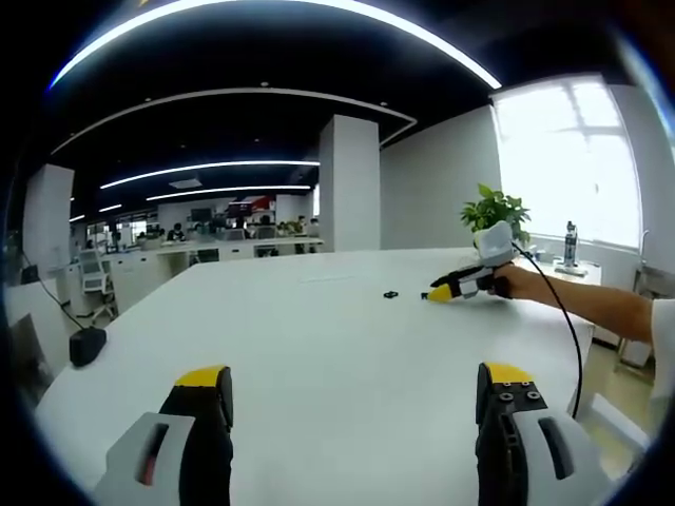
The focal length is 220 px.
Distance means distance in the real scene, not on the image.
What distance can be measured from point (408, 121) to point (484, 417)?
12.424 ft

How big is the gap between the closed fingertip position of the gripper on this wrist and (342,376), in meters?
0.096

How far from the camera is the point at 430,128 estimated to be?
2740mm

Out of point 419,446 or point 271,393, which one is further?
point 271,393

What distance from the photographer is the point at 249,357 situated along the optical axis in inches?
8.85

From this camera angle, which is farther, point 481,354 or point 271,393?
point 481,354

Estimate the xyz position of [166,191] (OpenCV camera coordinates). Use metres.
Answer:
(-4.905, -2.021, 4.290)

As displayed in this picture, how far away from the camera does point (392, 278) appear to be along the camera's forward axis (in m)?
0.599

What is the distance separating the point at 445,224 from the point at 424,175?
860 millimetres

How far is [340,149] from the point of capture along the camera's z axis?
2767 mm

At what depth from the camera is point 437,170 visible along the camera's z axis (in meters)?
2.817

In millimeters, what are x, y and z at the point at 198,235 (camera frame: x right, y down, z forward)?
(-3680, -754, 4605)

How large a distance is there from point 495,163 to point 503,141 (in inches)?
12.68

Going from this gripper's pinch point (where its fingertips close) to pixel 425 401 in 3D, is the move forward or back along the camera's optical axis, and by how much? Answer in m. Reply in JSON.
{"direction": "forward", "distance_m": 0.033}

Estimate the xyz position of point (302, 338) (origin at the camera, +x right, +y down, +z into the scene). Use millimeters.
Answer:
(-60, 96, 278)

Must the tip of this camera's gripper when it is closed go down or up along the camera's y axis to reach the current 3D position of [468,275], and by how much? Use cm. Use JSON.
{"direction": "up", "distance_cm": 3.3}

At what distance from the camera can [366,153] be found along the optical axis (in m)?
2.913

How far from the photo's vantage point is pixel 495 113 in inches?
69.12

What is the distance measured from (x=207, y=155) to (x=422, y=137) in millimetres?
4147

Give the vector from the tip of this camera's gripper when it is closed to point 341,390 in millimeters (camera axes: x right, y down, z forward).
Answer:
(-3, 62, 56)

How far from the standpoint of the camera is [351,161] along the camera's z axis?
2.860 m

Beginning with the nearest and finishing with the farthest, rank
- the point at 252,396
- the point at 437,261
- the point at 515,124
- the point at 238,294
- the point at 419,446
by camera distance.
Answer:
the point at 419,446
the point at 252,396
the point at 238,294
the point at 437,261
the point at 515,124

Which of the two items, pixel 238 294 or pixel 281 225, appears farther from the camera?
pixel 281 225

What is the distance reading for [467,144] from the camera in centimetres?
223.1

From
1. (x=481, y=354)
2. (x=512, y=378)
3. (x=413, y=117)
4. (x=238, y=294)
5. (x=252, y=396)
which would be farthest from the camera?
(x=413, y=117)

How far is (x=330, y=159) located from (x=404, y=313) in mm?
2982

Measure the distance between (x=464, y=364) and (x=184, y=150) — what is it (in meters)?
4.966
